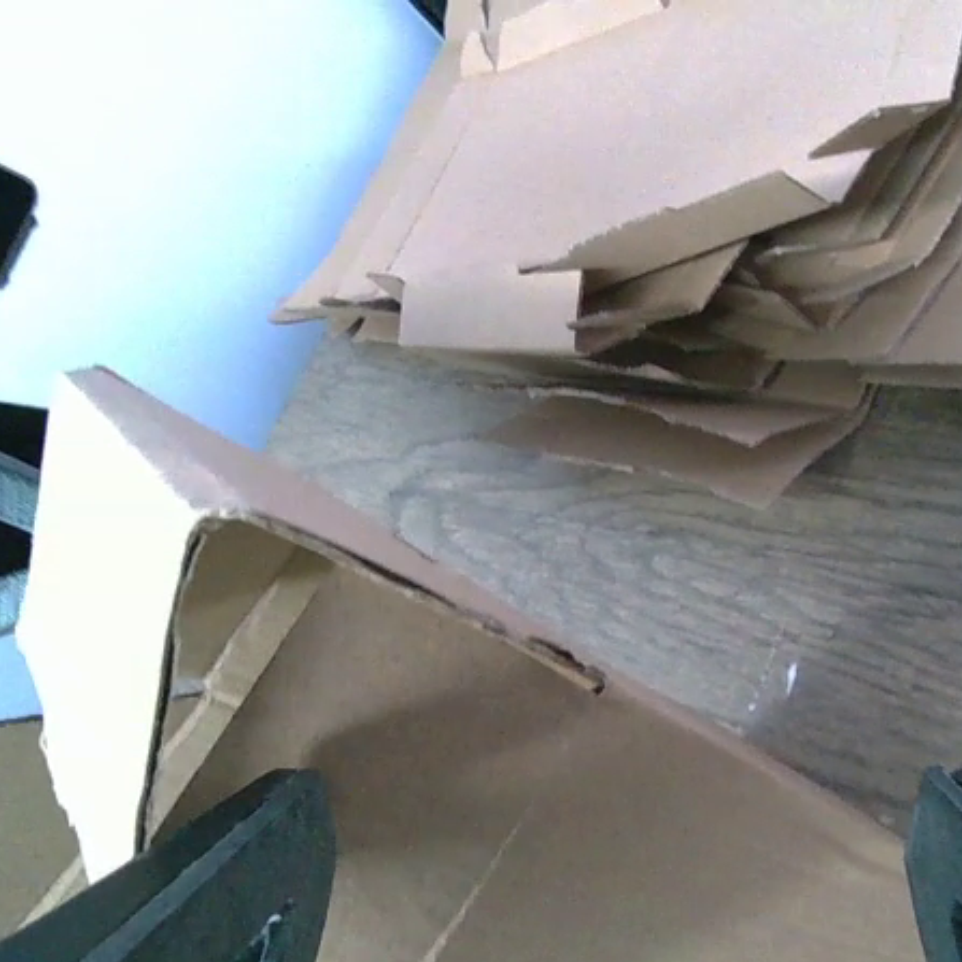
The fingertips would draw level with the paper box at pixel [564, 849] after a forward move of 0.7 in.
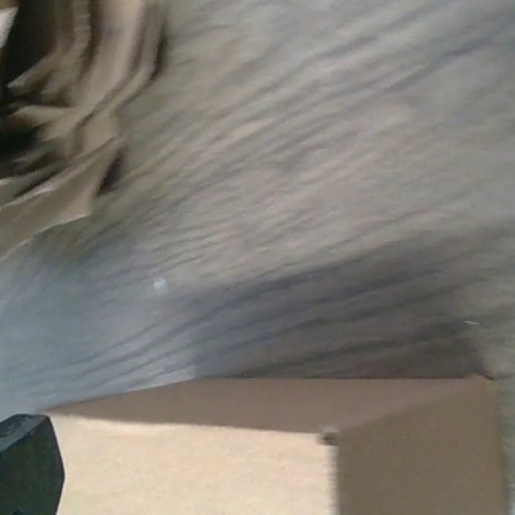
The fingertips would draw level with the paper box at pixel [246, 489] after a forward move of 2.1 in.
